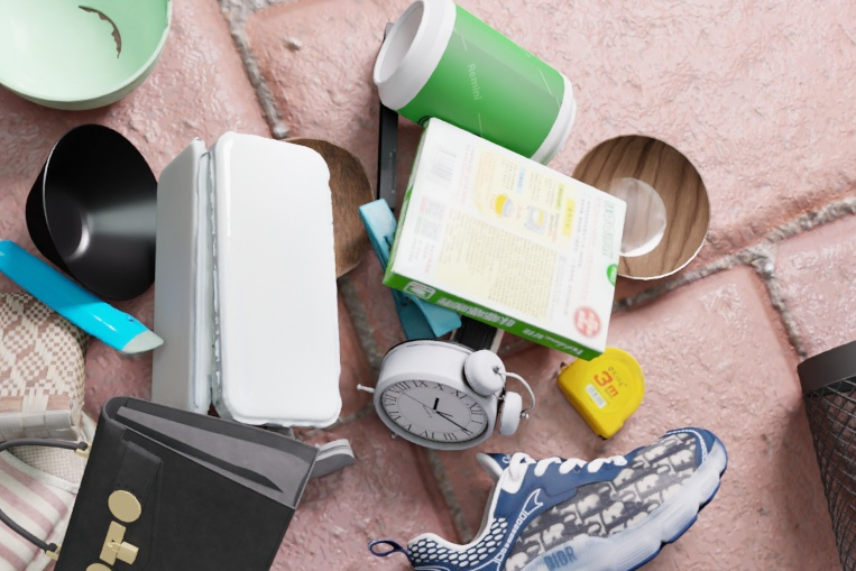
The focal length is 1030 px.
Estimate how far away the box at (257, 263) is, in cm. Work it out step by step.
Opposite edges: (255, 134), (248, 425)
Real size parallel to the image plane ≈ 20.9 cm
Size in the image = √((255 - 248)² + (425 - 134)²) = 291 px
Distance from the camera = focal length · real size / size in the image = 1030 · 20.9 / 291 = 74.0 cm
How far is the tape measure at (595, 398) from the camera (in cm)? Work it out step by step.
Opposite edges: (564, 365), (617, 432)
Real size parallel to the image plane ≈ 6.7 cm
Size in the image = √((617 - 564)² + (432 - 365)²) = 85 px
Distance from the camera = focal length · real size / size in the image = 1030 · 6.7 / 85 = 81.2 cm
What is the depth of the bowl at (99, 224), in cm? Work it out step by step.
Opposite edges: (100, 124), (100, 298)
Real size parallel to the image plane ≈ 12.5 cm
Size in the image = 298 - 124 = 174 px
Distance from the camera = focal length · real size / size in the image = 1030 · 12.5 / 174 = 74.0 cm
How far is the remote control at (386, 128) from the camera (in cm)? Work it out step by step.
Opposite edges: (391, 23), (384, 199)
Real size parallel to the image plane ≈ 13.8 cm
Size in the image = √((391 - 384)² + (199 - 23)²) = 176 px
Distance from the camera = focal length · real size / size in the image = 1030 · 13.8 / 176 = 80.8 cm
